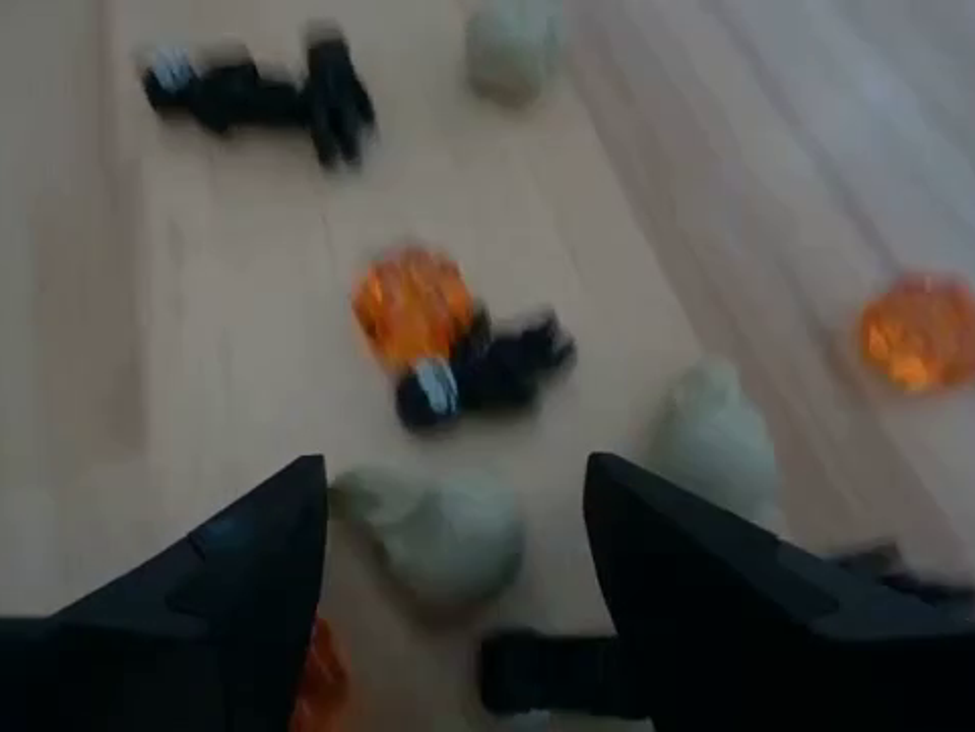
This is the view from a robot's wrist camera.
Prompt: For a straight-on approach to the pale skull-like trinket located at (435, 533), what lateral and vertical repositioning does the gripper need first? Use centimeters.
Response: left 0.4, then down 0.3

